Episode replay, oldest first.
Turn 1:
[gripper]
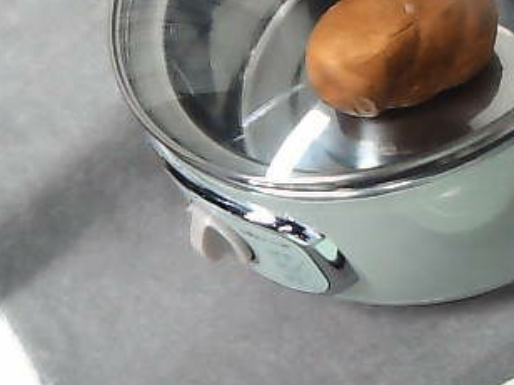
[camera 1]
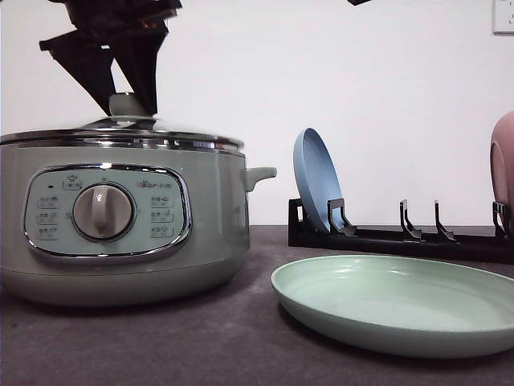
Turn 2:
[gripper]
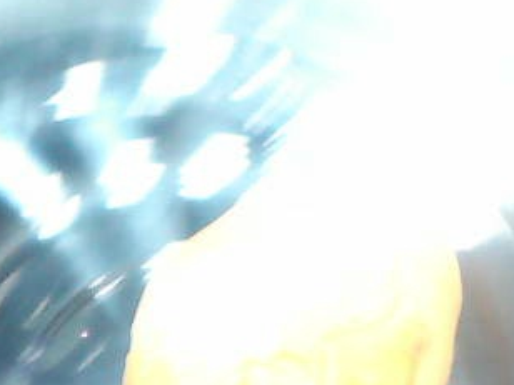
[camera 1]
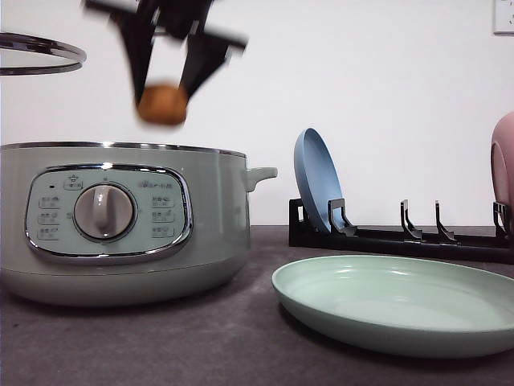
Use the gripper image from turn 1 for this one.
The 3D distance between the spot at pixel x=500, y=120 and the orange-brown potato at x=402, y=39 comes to 9.3 cm.
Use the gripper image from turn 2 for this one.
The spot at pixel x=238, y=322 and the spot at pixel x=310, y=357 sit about 1.0 cm from each other.
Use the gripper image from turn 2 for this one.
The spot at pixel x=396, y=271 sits 10.2 cm from the camera.
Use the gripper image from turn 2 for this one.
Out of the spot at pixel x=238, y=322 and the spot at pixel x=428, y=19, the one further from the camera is the spot at pixel x=428, y=19.
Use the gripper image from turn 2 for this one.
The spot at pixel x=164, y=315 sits 10.1 cm from the camera.
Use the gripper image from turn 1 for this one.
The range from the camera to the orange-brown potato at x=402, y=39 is 34.9 cm.
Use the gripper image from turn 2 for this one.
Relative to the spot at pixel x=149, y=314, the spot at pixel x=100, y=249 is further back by 19.8 cm.
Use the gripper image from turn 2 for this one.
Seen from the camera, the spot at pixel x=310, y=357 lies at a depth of 9.5 cm.
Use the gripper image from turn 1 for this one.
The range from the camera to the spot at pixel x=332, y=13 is 37.2 cm.
